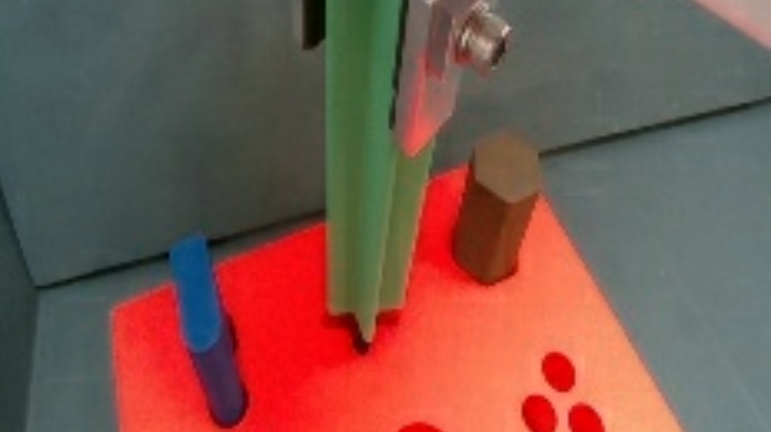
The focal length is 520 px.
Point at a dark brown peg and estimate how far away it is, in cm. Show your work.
Position in the image: (503, 181)
Edge pixels: (465, 200), (529, 215)
Apparent size = √((529 − 465)² + (215 − 200)²) = 66 px
Real size ≈ 2.9 cm
Distance = focal length × real size / apparent size = 520 × 2.9 / 66 = 22.8 cm
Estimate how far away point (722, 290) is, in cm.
31.6
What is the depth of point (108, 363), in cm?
29.5
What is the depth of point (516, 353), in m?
0.243
